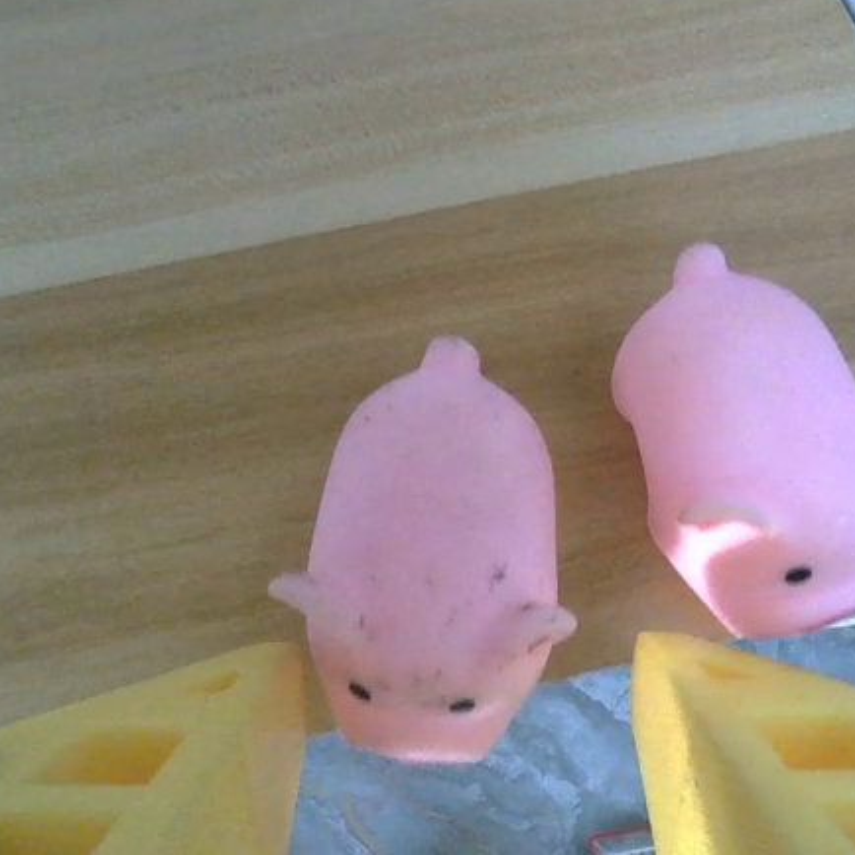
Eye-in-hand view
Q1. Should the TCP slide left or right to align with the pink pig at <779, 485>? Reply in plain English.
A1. Horizontally, the pink pig at <779, 485> is offset from the gripper to the right.

